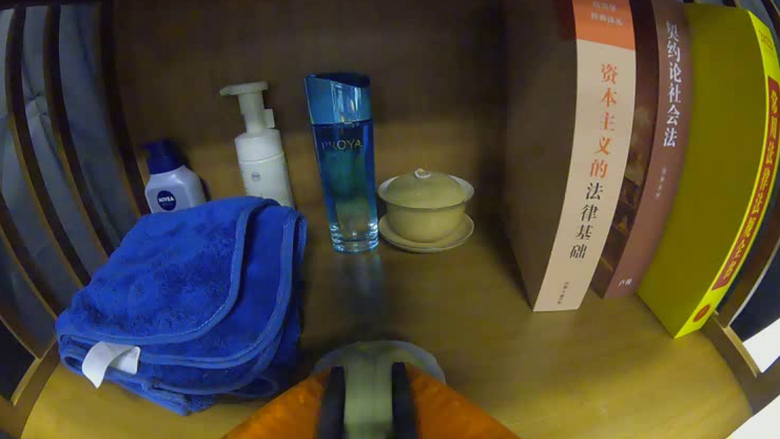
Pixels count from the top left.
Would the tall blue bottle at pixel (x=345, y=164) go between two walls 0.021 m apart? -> no
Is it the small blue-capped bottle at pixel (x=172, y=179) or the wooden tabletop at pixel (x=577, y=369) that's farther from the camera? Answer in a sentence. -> Between the small blue-capped bottle at pixel (x=172, y=179) and the wooden tabletop at pixel (x=577, y=369), the more distant from the lens is the small blue-capped bottle.
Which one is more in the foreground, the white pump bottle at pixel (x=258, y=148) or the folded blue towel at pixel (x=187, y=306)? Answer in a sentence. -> Of the white pump bottle at pixel (x=258, y=148) and the folded blue towel at pixel (x=187, y=306), the camera is closer to the folded blue towel.
